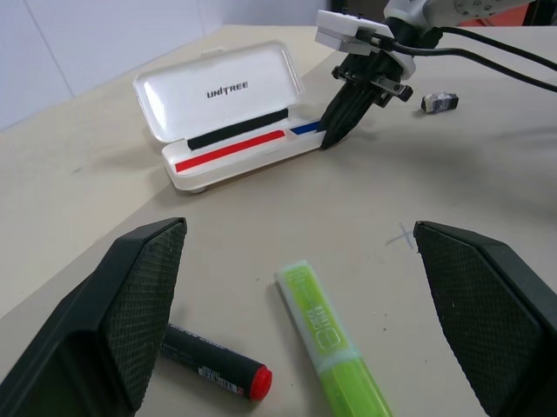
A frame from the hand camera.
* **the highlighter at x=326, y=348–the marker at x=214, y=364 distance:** 6.1 cm.
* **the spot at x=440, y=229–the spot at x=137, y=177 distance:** 36.3 cm.
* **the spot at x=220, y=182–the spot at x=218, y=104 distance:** 11.2 cm.
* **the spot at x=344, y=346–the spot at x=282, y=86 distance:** 33.3 cm.
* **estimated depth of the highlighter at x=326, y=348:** 18.1 cm.
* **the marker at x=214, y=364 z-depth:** 18.3 cm.
